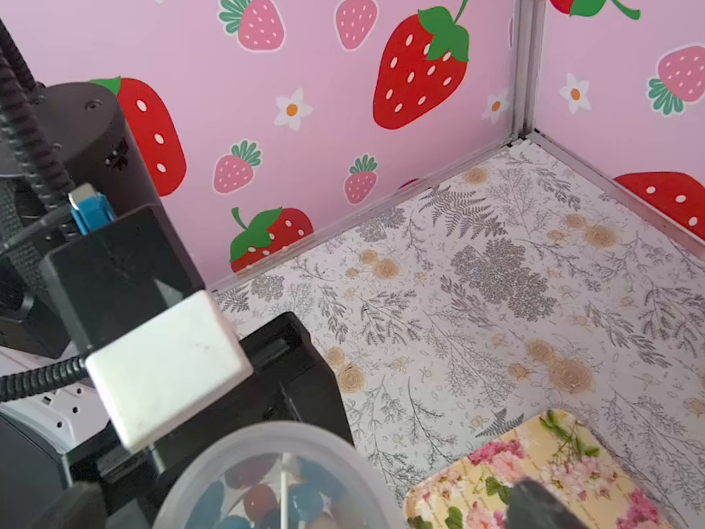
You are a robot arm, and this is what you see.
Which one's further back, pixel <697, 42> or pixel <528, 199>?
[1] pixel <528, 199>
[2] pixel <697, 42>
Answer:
1
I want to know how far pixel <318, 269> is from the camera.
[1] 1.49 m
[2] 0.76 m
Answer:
2
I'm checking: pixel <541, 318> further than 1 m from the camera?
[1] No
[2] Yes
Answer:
1
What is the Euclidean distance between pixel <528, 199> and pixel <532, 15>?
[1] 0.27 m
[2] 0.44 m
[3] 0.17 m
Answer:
1
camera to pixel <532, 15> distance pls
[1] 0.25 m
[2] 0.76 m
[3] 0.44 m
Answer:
2
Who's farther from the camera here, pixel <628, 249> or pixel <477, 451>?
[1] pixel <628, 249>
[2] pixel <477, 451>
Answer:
1
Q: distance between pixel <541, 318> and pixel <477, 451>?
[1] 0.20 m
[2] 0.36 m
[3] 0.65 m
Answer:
1
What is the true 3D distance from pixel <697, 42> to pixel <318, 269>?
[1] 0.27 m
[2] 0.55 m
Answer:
2
